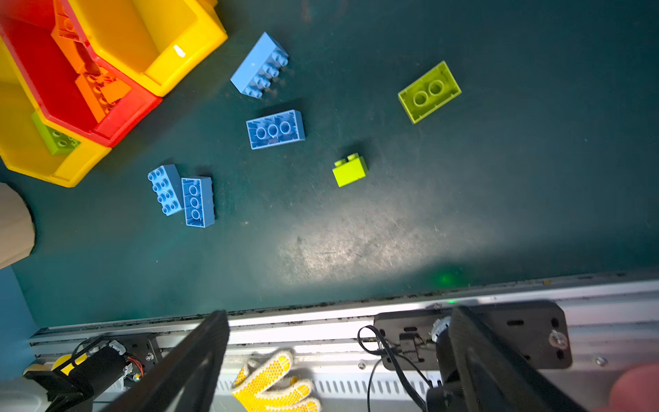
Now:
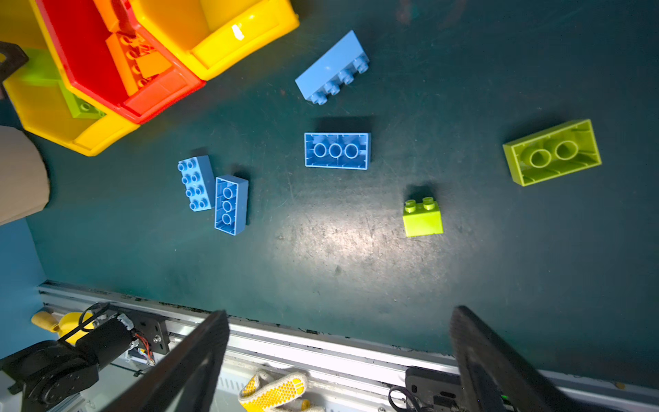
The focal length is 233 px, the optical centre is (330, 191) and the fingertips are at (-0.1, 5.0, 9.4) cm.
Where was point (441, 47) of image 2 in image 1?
[338, 34]
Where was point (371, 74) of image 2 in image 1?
[292, 66]
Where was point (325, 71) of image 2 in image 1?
[252, 67]
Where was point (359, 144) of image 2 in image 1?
[290, 120]
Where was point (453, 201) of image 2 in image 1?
[375, 153]
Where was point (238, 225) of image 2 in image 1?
[206, 217]
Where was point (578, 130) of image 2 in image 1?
[439, 71]
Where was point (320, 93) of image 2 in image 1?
[253, 86]
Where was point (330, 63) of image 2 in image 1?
[254, 60]
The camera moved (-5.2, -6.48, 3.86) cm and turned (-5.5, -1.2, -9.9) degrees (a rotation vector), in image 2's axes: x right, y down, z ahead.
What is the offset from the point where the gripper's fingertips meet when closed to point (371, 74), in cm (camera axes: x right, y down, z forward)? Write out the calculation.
Same point in image 1: (292, 66)
Lens distortion: small
Without the rotation = (292, 66) rotated by (5.5, 1.2, 9.9) degrees = (320, 31)
Shift in x = 320 - 371 = -51 px
Pixels from centre = 320 - 330 = -10 px
Depth = (focal length · move right - pixels from centre · move ahead) / shift = (233 · (-5.2) - (-10) · 3.86) / (-51) = (-1211.6 - (-38.6)) / (-51) = -1173 / (-51) = 23.0 cm
Right of the camera ≈ 4.0 cm
Down from the camera ≈ -10.7 cm
From the fingertips = (right, down, depth) - fingertips = (4.0, -10.7, 23.0) - (-0.1, 5.0, 9.4) = (4.1, -15.7, 13.6) cm
Between the fingers? no
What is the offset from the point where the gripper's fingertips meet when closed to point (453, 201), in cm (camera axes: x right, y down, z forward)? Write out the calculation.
Same point in image 1: (375, 153)
Lens distortion: small
Without the rotation = (375, 153) rotated by (5.5, 1.2, 9.9) degrees = (389, 138)
Shift in x = 389 - 453 = -64 px
Pixels from centre = 389 - 330 = 59 px
Depth = (focal length · move right - pixels from centre · move ahead) / shift = (233 · (-5.2) - 59 · 3.86) / (-64) = (-1211.6 - 227.74) / (-64) = -1439.34 / (-64) = 22.5 cm
Right of the camera = (x - centre x) · depth / focal length = (453 - 330) · 22.5 / 233 = 11.9 cm
Down from the camera = (y - centre y) · depth / focal length = (201 - 191) · 22.5 / 233 = 1.0 cm
From the fingertips = (right, down, depth) - fingertips = (11.9, 1.0, 22.5) - (-0.1, 5.0, 9.4) = (12.0, -4.0, 13.1) cm
Between the fingers? no
